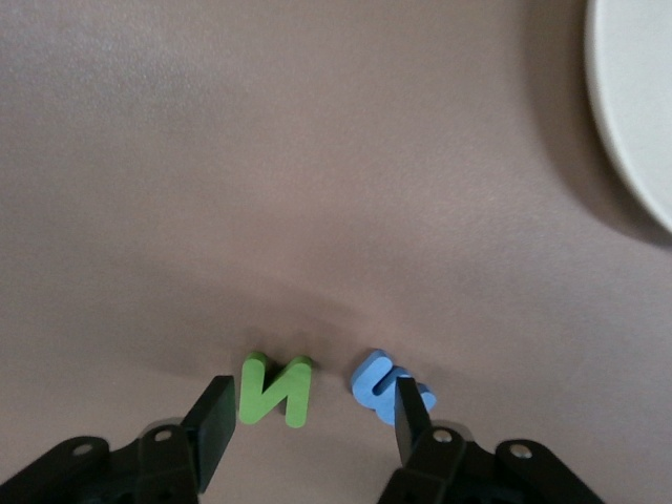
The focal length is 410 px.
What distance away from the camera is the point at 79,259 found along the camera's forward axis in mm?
166

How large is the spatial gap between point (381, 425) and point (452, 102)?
14.8 centimetres

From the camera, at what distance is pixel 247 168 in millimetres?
163

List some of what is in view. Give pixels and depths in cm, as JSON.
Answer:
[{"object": "blue letter", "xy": [385, 386], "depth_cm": 18.2}]

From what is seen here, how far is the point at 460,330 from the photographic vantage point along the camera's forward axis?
0.186 m

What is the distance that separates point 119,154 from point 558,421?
23.4cm

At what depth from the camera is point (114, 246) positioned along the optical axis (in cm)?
16.6

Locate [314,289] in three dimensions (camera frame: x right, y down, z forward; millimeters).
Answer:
(-11, 14, 176)

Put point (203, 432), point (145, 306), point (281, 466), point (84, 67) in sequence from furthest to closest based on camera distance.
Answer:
point (281, 466), point (145, 306), point (84, 67), point (203, 432)

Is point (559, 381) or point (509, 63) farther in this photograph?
point (559, 381)

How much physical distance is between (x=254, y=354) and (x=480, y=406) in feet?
0.363

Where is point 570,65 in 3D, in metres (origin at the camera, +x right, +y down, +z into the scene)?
(0.094, -0.078, 0.164)

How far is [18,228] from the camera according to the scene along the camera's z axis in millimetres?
162

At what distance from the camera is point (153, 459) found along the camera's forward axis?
10.1cm

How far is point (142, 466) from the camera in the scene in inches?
3.85

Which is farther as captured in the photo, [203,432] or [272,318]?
[272,318]

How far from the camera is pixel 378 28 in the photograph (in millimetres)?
156

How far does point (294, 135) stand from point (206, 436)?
4.42 inches
